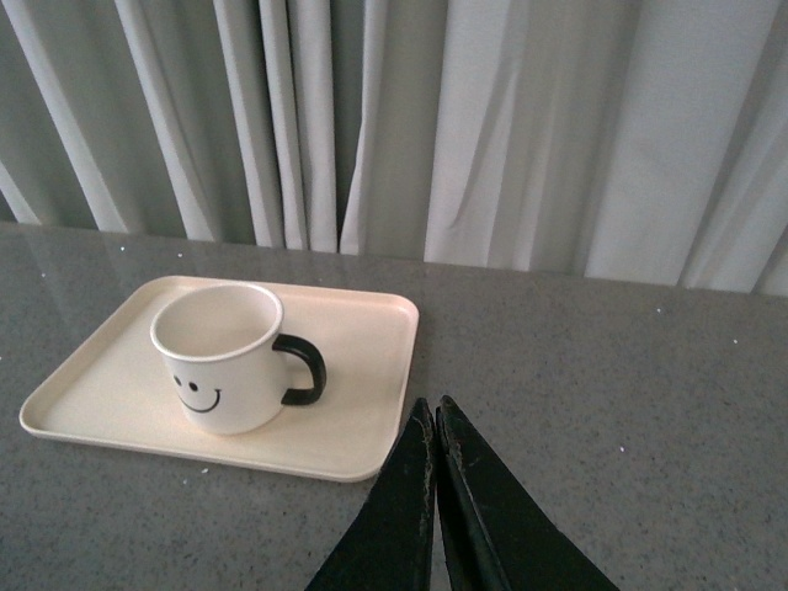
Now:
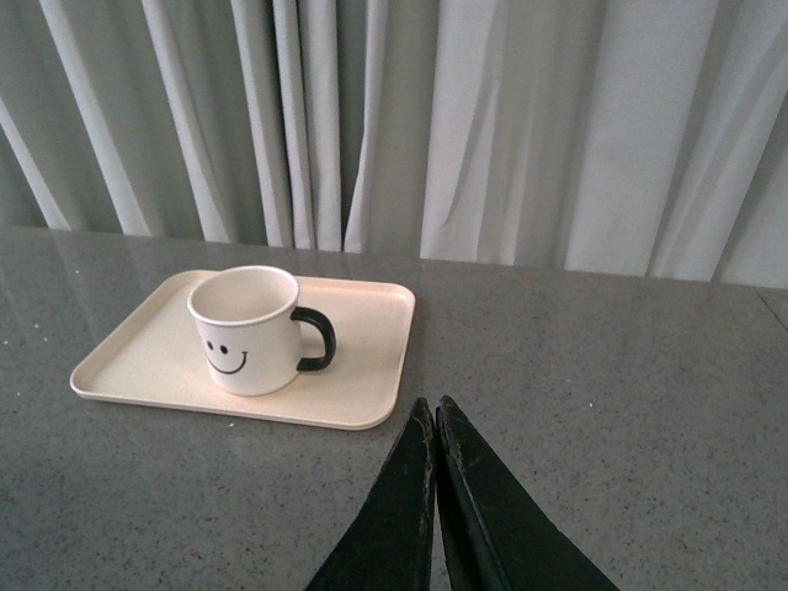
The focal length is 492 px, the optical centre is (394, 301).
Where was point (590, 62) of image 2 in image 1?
[626, 41]
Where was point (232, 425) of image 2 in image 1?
[205, 471]
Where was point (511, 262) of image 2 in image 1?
[526, 268]
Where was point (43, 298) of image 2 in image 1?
[2, 307]
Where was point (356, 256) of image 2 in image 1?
[353, 259]
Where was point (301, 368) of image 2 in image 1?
[286, 402]
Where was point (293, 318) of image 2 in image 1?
[275, 348]
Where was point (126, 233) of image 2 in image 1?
[100, 229]
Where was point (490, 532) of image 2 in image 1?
on the gripper
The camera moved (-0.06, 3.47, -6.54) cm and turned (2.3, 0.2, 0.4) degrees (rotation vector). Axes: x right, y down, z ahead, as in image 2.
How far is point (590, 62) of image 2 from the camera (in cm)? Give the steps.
Same point in image 1: (626, 41)
Lens distortion: small
Corrected for the turn = (626, 41) rotated by (-2.3, -0.2, -0.4) degrees = (618, 65)
Shift in x = 618 - 590 = 28 px
Pixels from centre = 618 - 394 = 224 px
Depth = (focal length * move right - pixels from centre * move ahead) / shift = (492 * (-0.06) - 224 * (-6.54)) / 28 = (-29.52 - (-1464.96)) / 28 = 1435.44 / 28 = 51.3 cm
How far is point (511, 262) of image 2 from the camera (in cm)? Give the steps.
Same point in image 1: (526, 268)
Lens distortion: small
Corrected for the turn = (526, 268) rotated by (-2.3, -0.2, -0.4) degrees = (524, 287)
Shift in y = 287 - 262 = 25 px
Pixels from centre = 287 - 301 = -14 px
Depth = (focal length * move down - pixels from centre * move ahead) / shift = (492 * 3.47 - (-14) * (-6.54)) / 25 = (1707.24 - 91.56) / 25 = 1615.68 / 25 = 64.6 cm
